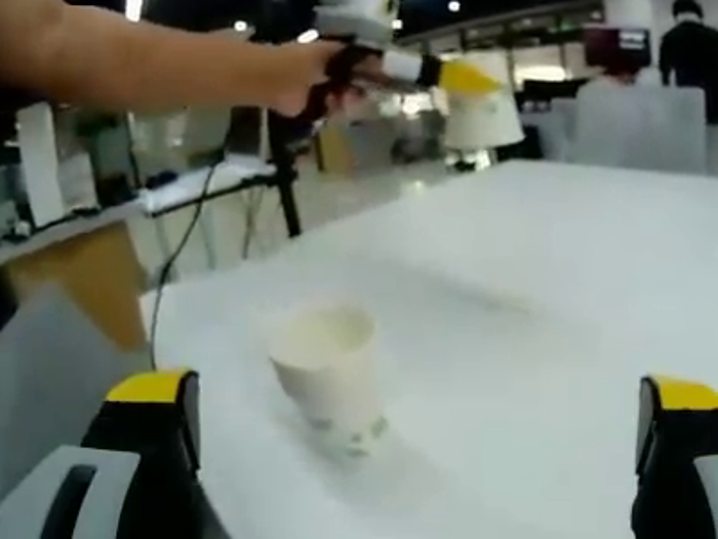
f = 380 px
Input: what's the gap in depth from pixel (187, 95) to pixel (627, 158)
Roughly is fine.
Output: 582 millimetres.
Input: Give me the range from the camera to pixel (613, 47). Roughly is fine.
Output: 2052 millimetres.
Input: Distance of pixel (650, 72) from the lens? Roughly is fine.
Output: 2001 millimetres.
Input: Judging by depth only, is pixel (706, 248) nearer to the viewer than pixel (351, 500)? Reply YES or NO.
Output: NO.
